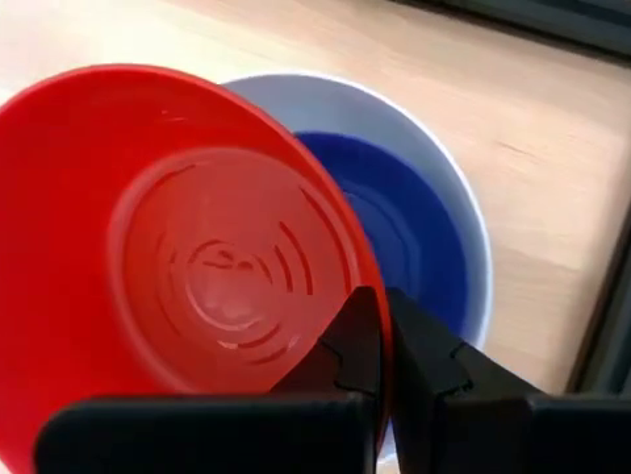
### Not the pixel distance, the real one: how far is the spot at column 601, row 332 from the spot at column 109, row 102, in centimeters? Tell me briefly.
Close to 22.0 cm.

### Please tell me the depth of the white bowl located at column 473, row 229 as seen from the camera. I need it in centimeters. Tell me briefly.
Roughly 15.8 cm.

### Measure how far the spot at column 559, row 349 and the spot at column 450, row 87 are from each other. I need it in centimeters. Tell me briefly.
Best guess: 14.0 cm.

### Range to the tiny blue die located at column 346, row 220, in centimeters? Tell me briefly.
This photo doesn't show any tiny blue die.

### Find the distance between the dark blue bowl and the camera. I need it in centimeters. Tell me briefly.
Somewhere near 18.4 cm.

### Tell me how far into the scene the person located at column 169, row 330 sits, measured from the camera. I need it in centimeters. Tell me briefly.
I don't see any person in this image.

